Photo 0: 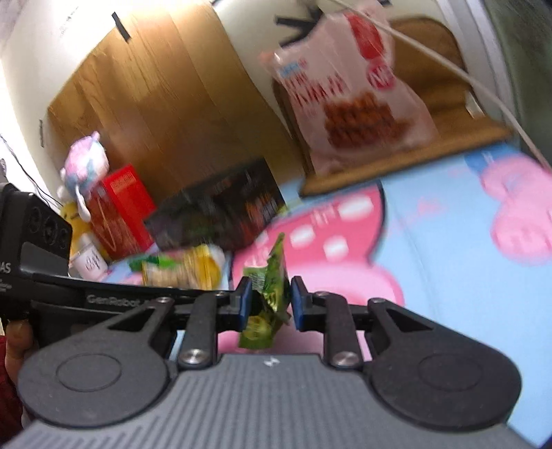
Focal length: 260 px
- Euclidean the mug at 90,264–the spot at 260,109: 56 centimetres
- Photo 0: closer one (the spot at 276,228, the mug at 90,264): the spot at 276,228
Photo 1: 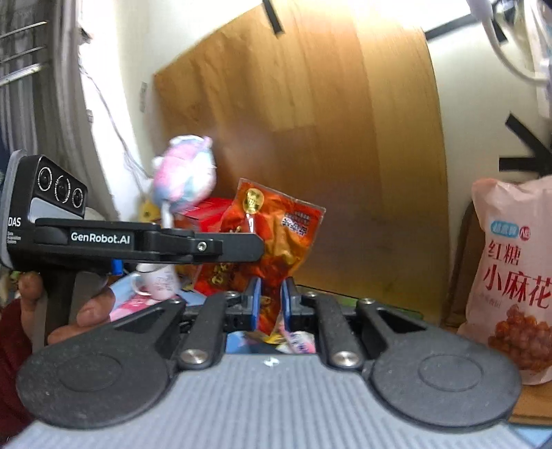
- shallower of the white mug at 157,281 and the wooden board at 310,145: the wooden board
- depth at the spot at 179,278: 62 centimetres
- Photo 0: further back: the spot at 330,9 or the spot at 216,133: the spot at 216,133
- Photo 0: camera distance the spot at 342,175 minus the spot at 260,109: -10 centimetres
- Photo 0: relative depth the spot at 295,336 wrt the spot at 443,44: -15 centimetres
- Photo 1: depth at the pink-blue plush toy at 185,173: 47 centimetres
